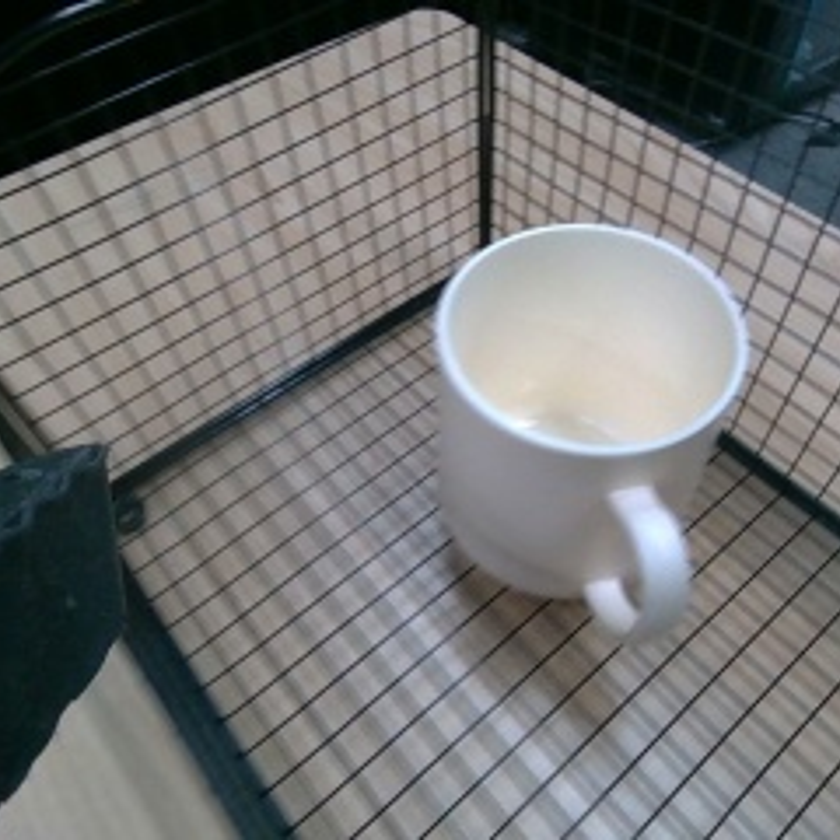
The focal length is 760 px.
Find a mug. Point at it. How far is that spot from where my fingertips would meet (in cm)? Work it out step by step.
Where the fingertips would meet: pixel (485, 463), depth ~ 11.2 cm
Mug: pixel (589, 327), depth ~ 24.9 cm
Forward = object depth - fingertip depth = 24.9 - 11.2 = 13.7 cm
Right of the fingertips ~ 4.5 cm
Down from the fingertips ~ -3.7 cm
Total distance = sqrt(forward**2 + right**2 + down**2) = sqrt(13.7**2 + 4.5**2 + (-3.7)**2) = 14.9 cm
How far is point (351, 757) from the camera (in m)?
0.230
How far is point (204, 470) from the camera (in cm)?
29.6
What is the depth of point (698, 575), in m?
0.258
